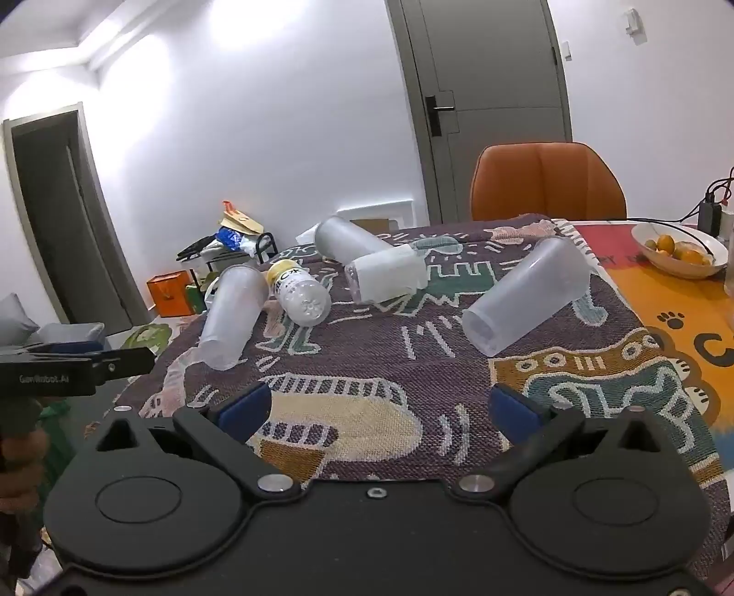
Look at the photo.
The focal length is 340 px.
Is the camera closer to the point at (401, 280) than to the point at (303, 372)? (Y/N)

N

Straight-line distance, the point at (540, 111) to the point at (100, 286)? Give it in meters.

3.54

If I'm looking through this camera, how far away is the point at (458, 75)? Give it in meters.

1.49

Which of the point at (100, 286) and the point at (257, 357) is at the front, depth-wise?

point at (257, 357)

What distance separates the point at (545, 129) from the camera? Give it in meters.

1.54

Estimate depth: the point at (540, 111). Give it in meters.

1.49

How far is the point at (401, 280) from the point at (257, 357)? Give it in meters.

0.22

